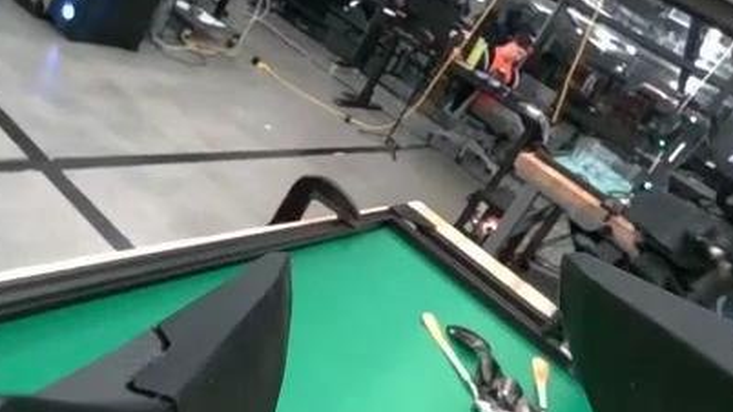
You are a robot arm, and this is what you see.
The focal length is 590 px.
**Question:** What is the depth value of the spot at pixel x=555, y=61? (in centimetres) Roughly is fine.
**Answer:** 462 cm

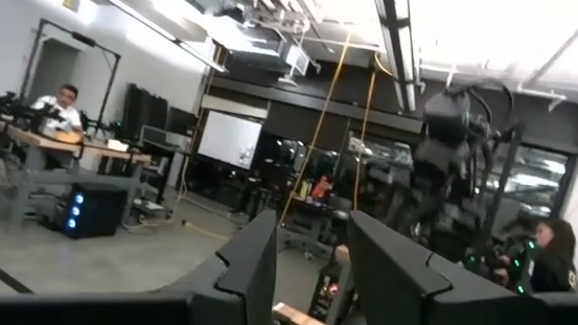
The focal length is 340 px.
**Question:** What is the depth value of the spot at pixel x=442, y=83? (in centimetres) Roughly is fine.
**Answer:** 507 cm

